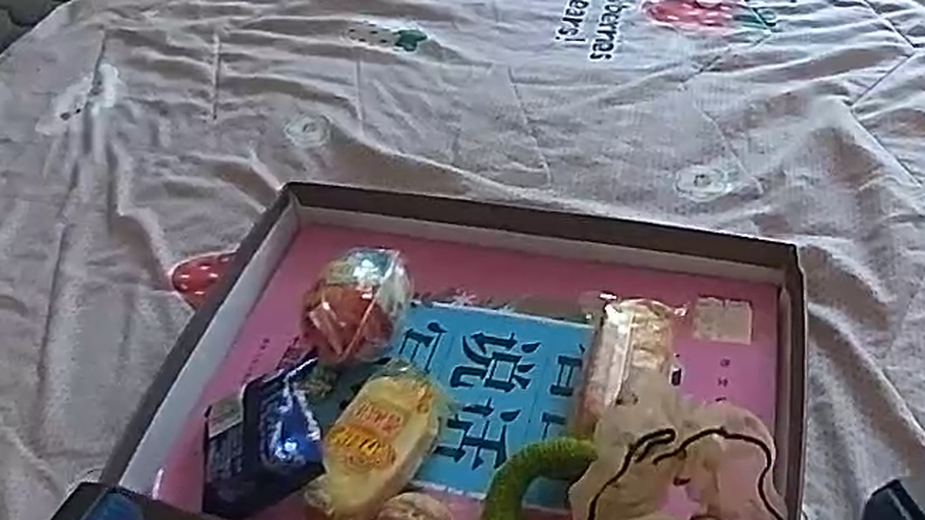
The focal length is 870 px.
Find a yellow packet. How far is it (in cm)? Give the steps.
Location: (384, 434)
Edges: (334, 420), (415, 476)
Size in the image = sqrt((415 - 334)^2 + (476 - 420)^2) = 98 px
Real size ≈ 4.5 cm
Distance = focal length * real size / size in the image = 870 * 4.5 / 98 = 39.9 cm
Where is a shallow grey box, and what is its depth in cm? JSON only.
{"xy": [546, 227], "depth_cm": 50.0}
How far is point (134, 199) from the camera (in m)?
0.562
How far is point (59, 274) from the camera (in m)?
0.508
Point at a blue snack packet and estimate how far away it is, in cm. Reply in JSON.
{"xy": [260, 434], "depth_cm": 36.7}
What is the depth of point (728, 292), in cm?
47.5
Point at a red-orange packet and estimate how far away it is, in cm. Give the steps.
Location: (356, 300)
Edges: (312, 286), (398, 326)
Size in the image = sqrt((398 - 312)^2 + (326 - 286)^2) = 95 px
Real size ≈ 4.7 cm
Distance = focal length * real size / size in the image = 870 * 4.7 / 95 = 43.0 cm
